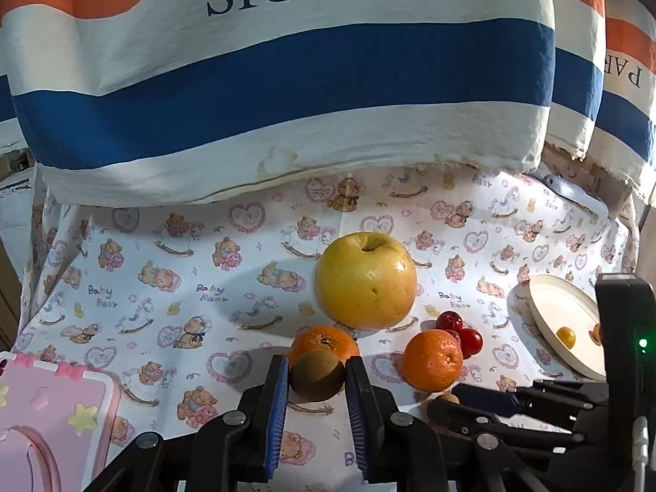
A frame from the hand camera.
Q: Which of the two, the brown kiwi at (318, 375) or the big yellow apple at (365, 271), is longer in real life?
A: The big yellow apple
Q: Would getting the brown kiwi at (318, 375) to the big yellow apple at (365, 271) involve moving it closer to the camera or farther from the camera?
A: Farther
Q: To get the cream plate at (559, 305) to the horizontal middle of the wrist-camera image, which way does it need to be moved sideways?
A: Left
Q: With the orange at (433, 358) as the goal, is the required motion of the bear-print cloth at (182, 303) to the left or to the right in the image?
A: Right
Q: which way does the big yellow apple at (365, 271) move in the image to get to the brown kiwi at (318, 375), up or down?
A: Down
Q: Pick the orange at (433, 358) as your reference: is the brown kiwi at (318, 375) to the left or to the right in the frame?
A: Left
